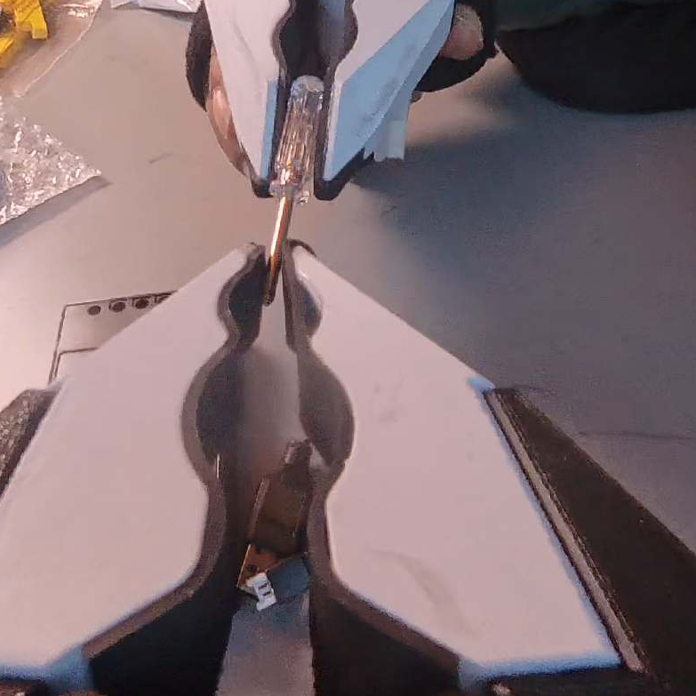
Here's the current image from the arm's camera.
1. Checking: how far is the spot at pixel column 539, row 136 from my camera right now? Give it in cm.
32.6 cm
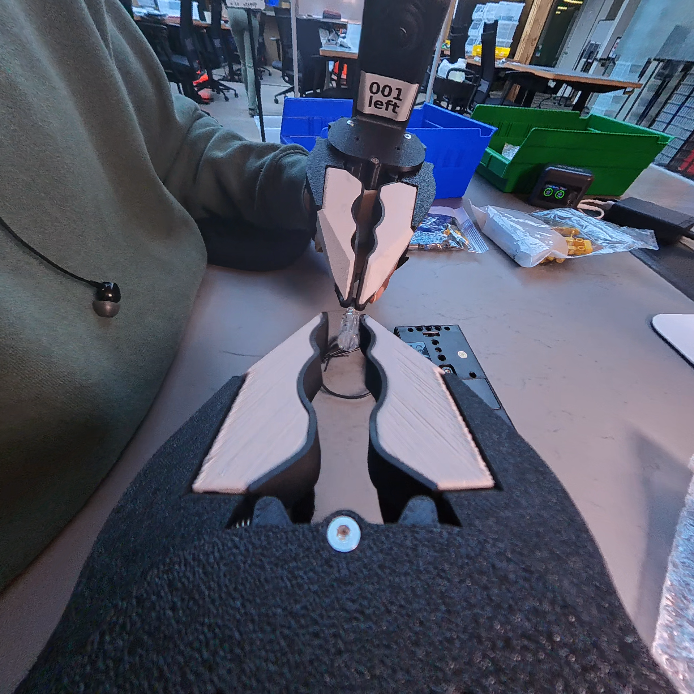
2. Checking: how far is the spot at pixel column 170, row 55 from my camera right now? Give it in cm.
273.2 cm
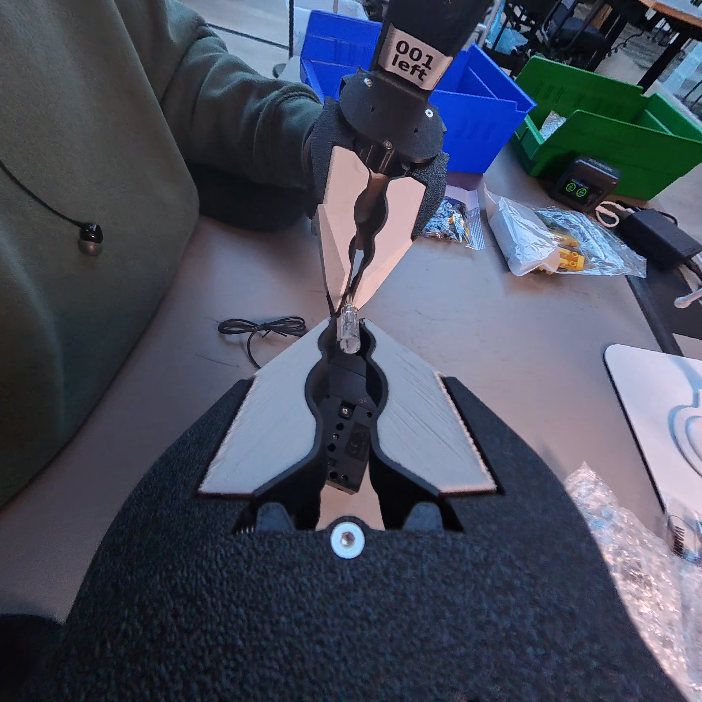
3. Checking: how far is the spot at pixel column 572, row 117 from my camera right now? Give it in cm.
43.5 cm
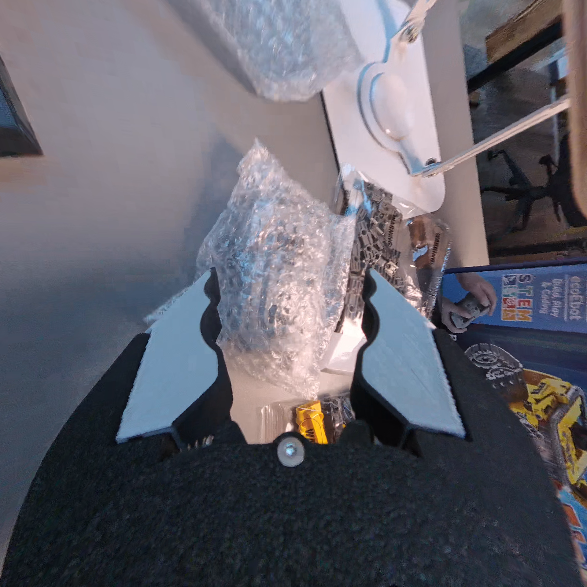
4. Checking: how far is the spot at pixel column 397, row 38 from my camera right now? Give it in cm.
25.6 cm
